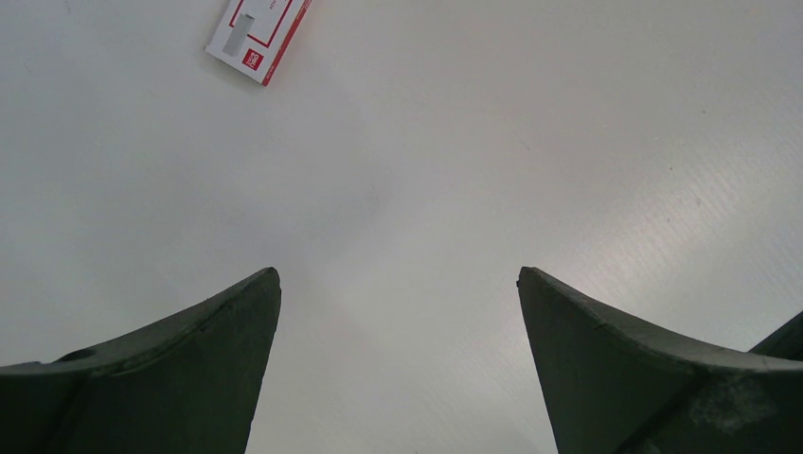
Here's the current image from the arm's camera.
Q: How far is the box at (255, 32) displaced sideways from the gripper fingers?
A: Left: 86 mm.
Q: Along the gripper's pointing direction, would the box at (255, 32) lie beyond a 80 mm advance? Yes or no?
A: Yes.
